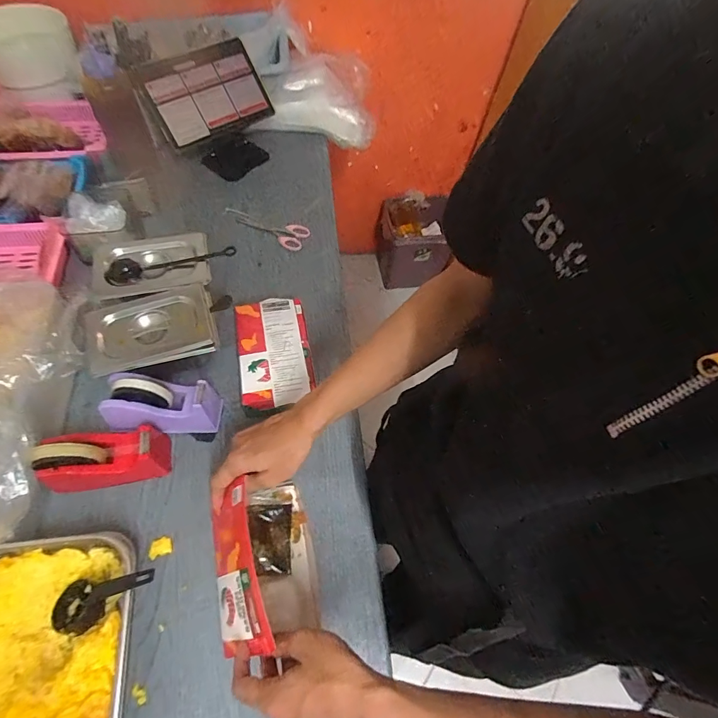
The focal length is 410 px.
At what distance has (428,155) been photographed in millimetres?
1459

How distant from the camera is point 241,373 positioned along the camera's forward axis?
0.618 metres

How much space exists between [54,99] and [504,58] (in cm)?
120.5

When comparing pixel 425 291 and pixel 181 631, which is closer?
pixel 425 291

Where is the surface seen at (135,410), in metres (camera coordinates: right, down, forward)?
(-0.316, 0.072, 0.559)

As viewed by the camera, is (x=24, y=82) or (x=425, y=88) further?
(x=425, y=88)

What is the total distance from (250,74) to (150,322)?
64.3 centimetres

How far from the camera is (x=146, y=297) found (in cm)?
61.6

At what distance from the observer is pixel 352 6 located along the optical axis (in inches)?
40.75

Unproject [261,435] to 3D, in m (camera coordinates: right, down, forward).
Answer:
(-0.111, 0.086, 0.456)

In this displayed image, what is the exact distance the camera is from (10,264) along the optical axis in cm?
74.1

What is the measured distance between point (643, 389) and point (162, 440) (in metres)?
0.624

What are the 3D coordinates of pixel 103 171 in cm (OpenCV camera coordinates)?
(-55.3, -40.6, 84.5)

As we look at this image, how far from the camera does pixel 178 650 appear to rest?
1.650ft

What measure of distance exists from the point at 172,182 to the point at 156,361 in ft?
1.578

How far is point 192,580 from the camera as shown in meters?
0.547

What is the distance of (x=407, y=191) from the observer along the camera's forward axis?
1.557 metres

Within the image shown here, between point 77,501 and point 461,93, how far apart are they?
1.483m

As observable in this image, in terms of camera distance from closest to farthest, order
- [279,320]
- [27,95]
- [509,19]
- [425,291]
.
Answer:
1. [425,291]
2. [279,320]
3. [27,95]
4. [509,19]

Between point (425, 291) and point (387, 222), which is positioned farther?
point (387, 222)

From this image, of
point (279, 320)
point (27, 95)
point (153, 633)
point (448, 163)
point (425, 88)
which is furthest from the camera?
point (448, 163)

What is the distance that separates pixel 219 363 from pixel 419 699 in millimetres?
531

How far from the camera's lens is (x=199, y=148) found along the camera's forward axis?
856 mm
